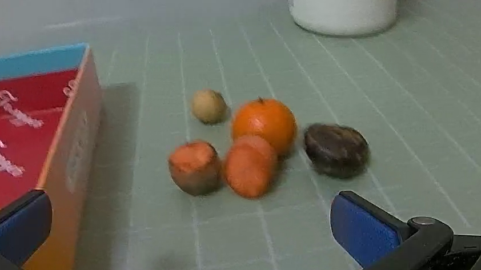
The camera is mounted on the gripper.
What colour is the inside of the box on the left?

The inside of the box is red, with some white markings.

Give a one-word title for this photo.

Produce

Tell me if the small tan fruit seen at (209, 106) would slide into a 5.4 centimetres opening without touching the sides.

Yes.

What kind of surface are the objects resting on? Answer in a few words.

A pale green surface with light lines

